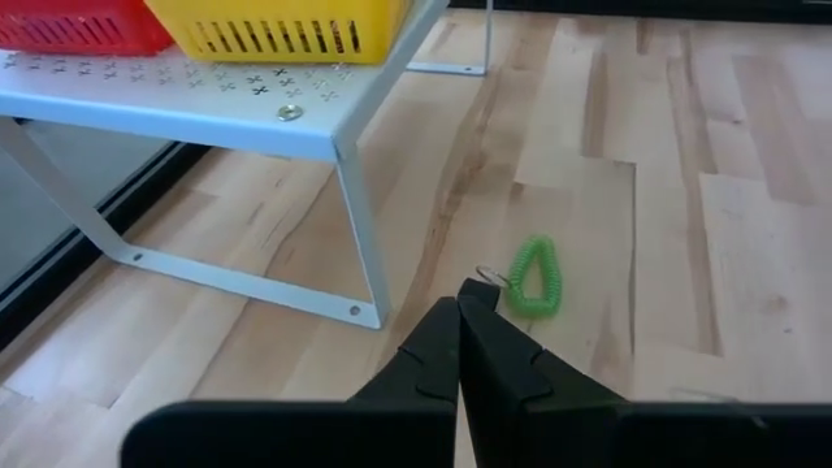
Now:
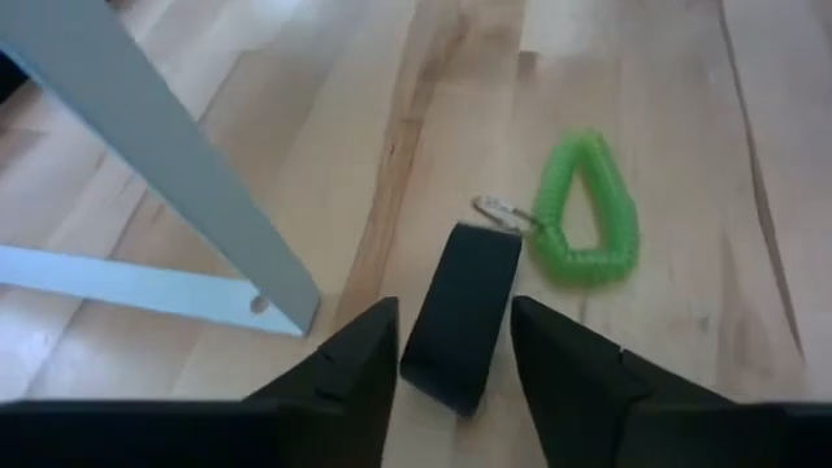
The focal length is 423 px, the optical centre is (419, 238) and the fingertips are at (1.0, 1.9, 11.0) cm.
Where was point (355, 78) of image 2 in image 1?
[413, 185]
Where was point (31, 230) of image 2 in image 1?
[213, 255]
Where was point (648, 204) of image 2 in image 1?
[570, 279]
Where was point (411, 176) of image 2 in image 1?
[443, 249]
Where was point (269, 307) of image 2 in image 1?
[361, 312]
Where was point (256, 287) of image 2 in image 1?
[353, 301]
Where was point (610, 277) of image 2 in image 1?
[544, 314]
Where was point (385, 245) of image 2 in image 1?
[426, 285]
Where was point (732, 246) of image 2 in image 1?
[611, 305]
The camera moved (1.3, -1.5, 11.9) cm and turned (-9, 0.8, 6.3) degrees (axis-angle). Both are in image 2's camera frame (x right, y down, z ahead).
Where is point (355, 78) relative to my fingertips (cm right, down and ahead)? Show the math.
Match in image 1: (413, 185)
Lens distortion: small
Corrected for the turn = (413, 185) rotated by (9, -0.8, -6.3) degrees = (397, 117)
Shift in x = 397 - 355 = 42 px
Pixels from centre = 397 - 419 = -22 px
Depth = (focal length * move right - pixels from centre * move ahead) / shift = (423 * 1.3 - (-22) * 11.9) / 42 = (549.9 - (-261.8)) / 42 = 811.7 / 42 = 19.3 cm
Right of the camera = (x - centre x) * depth / focal length = (355 - 419) * 19.3 / 423 = -2.9 cm
Down from the camera = (y - centre y) * depth / focal length = (78 - 238) * 19.3 / 423 = -7.3 cm
From the fingertips = (right, down, depth) - fingertips = (-2.9, -7.3, 19.3) - (1.0, 1.9, 11.0) = (-3.9, -9.2, 8.3) cm
Between the fingers? no
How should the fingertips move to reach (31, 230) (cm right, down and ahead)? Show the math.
Match in image 1: (213, 255)
Lens distortion: small
Corrected for the turn = (213, 255) rotated by (9, -0.8, -6.3) degrees = (205, 211)
Shift in x = 205 - 31 = 174 px
Pixels from centre = 205 - 419 = -214 px
Depth = (focal length * move right - pixels from centre * move ahead) / shift = (423 * 1.3 - (-214) * 11.9) / 174 = (549.9 - (-2546.6)) / 174 = 3096.5 / 174 = 17.8 cm
Right of the camera ≈ -16.6 cm
Down from the camera ≈ -0.3 cm
From the fingertips = (right, down, depth) - fingertips = (-16.6, -0.3, 17.8) - (1.0, 1.9, 11.0) = (-17.6, -2.2, 6.8) cm
Between the fingers? no
